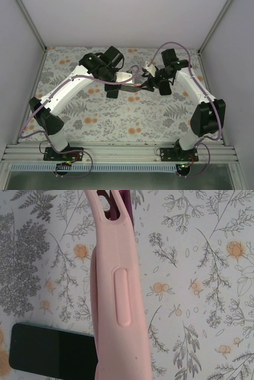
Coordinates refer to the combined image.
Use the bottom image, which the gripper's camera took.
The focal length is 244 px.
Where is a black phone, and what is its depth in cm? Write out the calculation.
Pixel: (51, 353)
Endpoints: (48, 376), (58, 330)
Size in the image = √((58 - 48)² + (376 - 330)²) = 47 px
Real size ≈ 7.0 cm
Depth = focal length · real size / size in the image = 244 · 7.0 / 47 = 36.3 cm
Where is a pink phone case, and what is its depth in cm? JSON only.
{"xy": [120, 317], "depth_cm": 5.9}
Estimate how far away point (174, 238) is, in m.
0.317
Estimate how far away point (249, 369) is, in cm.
30.8
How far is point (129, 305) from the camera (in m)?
0.061
